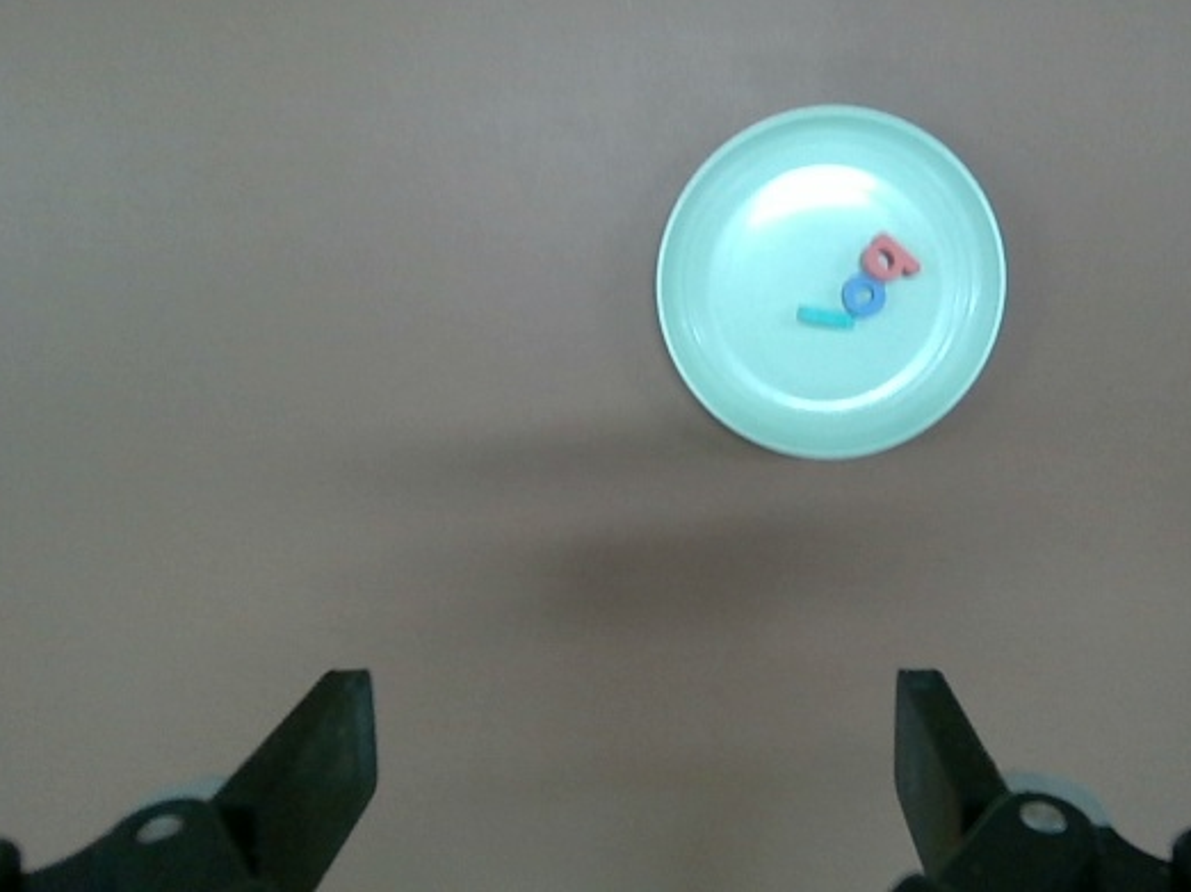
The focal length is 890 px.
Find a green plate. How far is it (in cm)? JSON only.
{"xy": [774, 220], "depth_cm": 51.4}
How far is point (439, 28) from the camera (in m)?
0.503
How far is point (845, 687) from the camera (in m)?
0.553
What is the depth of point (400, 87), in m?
0.506
